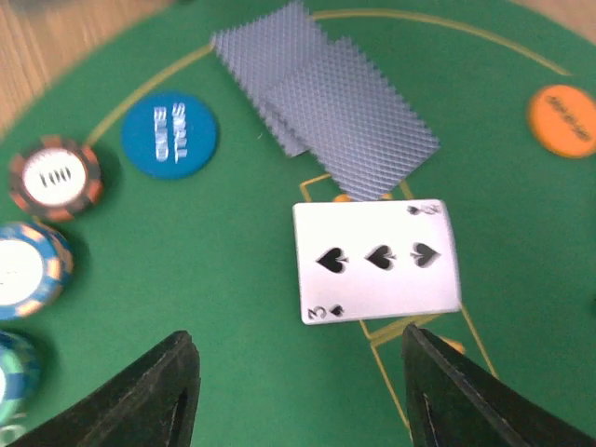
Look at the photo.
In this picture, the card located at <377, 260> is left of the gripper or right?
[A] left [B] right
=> B
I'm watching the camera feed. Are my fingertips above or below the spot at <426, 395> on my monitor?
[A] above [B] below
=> A
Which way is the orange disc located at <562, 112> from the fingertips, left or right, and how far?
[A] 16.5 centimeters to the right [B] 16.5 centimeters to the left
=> A
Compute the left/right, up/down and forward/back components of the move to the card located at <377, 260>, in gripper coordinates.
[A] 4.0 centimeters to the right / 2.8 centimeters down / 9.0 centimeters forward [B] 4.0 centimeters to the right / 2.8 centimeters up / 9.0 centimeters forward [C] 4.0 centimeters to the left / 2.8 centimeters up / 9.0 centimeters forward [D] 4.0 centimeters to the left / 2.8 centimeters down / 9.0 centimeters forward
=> A
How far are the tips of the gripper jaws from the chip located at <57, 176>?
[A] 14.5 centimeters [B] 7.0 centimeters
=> A
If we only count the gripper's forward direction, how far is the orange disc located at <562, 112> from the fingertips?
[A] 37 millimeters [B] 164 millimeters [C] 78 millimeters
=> B
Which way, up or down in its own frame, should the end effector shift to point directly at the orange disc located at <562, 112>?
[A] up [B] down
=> A
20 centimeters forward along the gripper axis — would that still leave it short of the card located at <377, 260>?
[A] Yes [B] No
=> B
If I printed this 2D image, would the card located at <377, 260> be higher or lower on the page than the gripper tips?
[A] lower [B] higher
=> B
